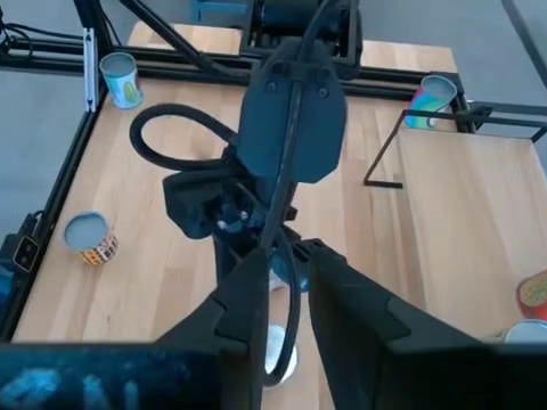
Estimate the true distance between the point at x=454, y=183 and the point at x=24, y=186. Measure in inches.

68.6 inches

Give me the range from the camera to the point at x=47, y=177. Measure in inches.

62.0 inches

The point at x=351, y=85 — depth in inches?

31.1 inches

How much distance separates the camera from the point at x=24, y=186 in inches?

61.8 inches

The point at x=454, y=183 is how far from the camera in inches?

19.8 inches

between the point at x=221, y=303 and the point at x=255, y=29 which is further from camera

The point at x=255, y=29

